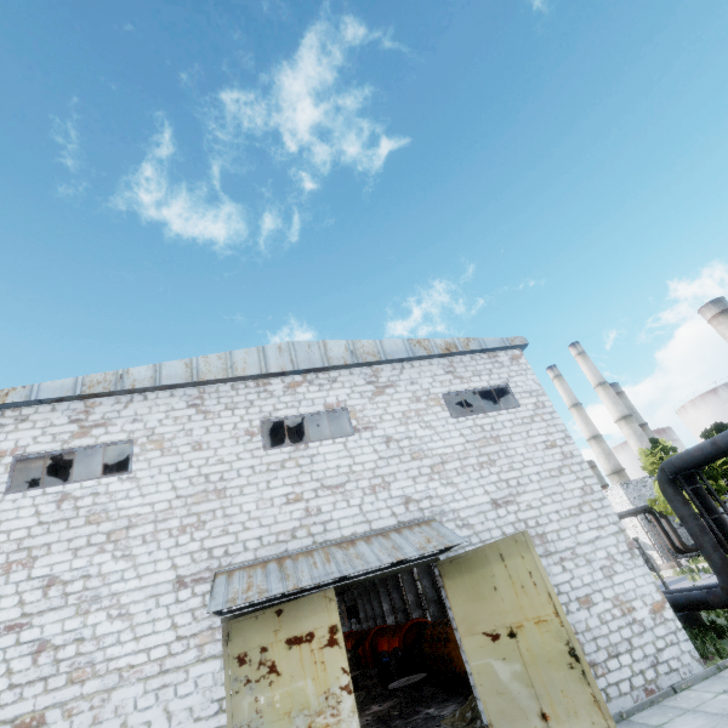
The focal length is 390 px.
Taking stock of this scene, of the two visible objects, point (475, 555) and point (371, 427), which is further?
point (371, 427)

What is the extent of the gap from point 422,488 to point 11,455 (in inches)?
451

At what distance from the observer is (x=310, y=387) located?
1330cm

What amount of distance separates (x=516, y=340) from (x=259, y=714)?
14264 millimetres

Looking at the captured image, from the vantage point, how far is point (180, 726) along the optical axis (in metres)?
7.98

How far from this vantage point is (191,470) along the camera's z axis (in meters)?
11.0

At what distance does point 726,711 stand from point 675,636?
3.02m

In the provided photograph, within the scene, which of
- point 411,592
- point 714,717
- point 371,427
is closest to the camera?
point 714,717

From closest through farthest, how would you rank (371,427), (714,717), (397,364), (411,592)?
1. (714,717)
2. (371,427)
3. (397,364)
4. (411,592)

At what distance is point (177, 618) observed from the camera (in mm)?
9028

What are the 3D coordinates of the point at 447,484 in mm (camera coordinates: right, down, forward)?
(2622, 3829, 12081)

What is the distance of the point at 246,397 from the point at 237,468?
2416mm

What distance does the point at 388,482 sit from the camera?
11815 mm

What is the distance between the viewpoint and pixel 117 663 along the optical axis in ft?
27.6

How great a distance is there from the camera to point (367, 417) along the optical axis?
12990mm

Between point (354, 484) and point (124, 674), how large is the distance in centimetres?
665

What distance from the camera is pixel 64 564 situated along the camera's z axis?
30.4ft

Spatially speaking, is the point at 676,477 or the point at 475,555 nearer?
the point at 475,555

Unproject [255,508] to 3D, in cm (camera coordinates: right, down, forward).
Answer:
(-300, 406, 1072)

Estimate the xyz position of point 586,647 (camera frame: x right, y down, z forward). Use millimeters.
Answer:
(5907, 7536, 10077)

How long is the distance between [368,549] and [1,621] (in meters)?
8.22

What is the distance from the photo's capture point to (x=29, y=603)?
874 centimetres

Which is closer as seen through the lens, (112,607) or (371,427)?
(112,607)
